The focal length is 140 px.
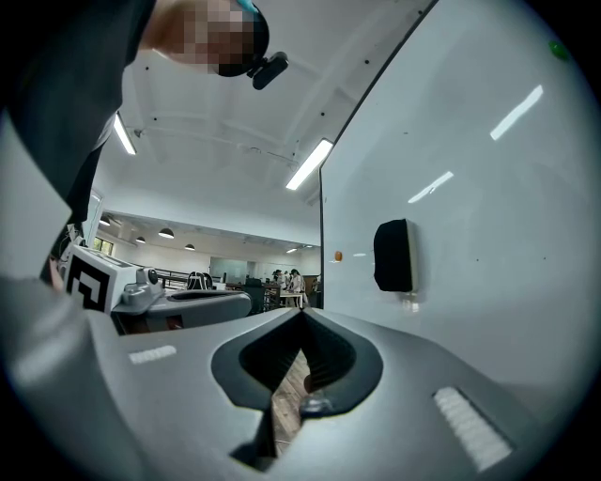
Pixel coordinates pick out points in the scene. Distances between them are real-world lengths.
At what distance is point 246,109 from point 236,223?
2.558 m

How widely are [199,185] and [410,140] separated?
414.9cm

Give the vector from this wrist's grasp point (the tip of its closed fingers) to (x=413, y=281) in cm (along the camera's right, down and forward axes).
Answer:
(16.8, 1.2, 6.2)

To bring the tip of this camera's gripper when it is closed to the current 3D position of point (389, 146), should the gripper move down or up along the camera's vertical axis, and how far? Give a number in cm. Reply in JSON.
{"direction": "up", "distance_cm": 24.5}

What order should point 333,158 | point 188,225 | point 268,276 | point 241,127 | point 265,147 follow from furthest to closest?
point 268,276 → point 188,225 → point 265,147 → point 241,127 → point 333,158

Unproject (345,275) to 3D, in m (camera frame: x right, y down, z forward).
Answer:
(0.117, 0.107, 0.368)

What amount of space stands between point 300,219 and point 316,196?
0.831m

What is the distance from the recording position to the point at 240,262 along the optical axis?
16.834ft

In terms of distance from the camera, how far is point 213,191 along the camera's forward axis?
319.7 cm

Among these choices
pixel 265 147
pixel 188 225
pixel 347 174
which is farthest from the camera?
pixel 188 225

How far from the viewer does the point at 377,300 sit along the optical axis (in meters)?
0.244

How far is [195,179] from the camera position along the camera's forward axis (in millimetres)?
2987

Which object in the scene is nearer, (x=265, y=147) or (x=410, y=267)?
(x=410, y=267)

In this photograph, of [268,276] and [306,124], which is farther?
[268,276]

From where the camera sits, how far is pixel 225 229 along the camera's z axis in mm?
3357

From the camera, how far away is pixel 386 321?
0.212 m

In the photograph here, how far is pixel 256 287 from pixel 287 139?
2862mm

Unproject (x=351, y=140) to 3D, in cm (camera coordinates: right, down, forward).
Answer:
(15.8, -30.7, 39.0)

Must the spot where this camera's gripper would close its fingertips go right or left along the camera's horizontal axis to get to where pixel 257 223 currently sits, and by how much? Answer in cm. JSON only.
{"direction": "left", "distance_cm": 118.8}

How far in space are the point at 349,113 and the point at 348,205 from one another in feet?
8.182

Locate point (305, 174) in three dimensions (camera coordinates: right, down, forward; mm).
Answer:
(57, -1005, 2186)

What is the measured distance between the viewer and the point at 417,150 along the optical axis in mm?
181

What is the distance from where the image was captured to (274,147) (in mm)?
2568

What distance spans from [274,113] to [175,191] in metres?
3.008

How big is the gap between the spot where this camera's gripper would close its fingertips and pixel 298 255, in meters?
5.223

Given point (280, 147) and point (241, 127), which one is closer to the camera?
point (241, 127)

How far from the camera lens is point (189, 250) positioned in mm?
4844
